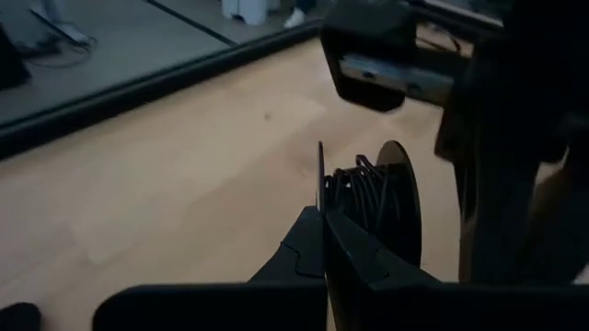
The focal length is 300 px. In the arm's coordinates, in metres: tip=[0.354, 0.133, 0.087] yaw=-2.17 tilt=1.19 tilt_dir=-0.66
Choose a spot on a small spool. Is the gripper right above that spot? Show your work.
Small spool: at (369, 199)
Going straight down, the gripper lands at: (290, 315)
Error right in the picture ~ 0.021 m
Error up in the picture ~ 0.015 m
Picture right, in the arm's axes = (cos(yaw), sin(yaw)) = (cos(-2.17), sin(-2.17)) = (-0.564, -0.826)
Picture up, in the arm's axes = (-sin(yaw), cos(yaw)) = (0.826, -0.564)
Move = error right * picture right + error up * picture up = 0.021 * (-0.564, -0.826) + 0.015 * (0.826, -0.564) = (0.001, -0.026) m
New position = tip + move = (0.354, 0.133) + (0.001, -0.026) = (0.355, 0.107) m
Distance to move = sqrt(0.001**2 + (-0.026)**2) = 0.026 m
Lined up (within 0.02 m)? 0.026 >= 0.02, so no
